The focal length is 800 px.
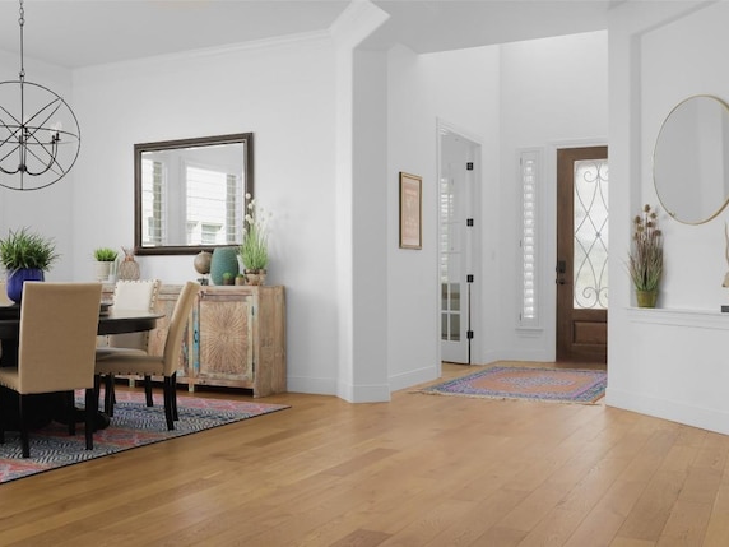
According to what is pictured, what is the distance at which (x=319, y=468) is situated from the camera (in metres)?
3.80

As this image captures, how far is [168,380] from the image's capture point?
479 centimetres

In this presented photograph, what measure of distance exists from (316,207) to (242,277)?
2.59 feet

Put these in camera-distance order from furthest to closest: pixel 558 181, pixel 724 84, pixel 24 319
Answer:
pixel 558 181 > pixel 724 84 > pixel 24 319

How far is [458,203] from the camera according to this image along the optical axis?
807 centimetres

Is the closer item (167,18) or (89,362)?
(89,362)

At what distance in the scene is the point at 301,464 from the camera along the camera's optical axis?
3.88m

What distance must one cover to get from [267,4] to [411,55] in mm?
1417

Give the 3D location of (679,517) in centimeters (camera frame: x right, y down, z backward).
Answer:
(120, 92, -304)

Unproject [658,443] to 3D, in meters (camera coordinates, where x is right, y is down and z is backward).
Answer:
(1.61, 0.93, -4.37)

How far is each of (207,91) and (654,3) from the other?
3.56 metres

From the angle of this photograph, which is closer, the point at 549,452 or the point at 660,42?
the point at 549,452

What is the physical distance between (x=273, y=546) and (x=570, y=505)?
1227 mm

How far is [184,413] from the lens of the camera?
207 inches

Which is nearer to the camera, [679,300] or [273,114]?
[679,300]

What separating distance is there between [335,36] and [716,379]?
358 cm

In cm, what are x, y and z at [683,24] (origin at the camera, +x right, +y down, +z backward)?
(201, -156, -503)

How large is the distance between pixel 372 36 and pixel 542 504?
3.52 m

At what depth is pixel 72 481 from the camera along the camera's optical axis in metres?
3.58

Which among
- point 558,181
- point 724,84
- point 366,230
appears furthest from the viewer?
point 558,181

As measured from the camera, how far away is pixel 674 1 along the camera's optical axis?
497 cm

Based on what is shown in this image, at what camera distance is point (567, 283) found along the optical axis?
8.25 metres

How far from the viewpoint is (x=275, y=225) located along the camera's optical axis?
6357mm
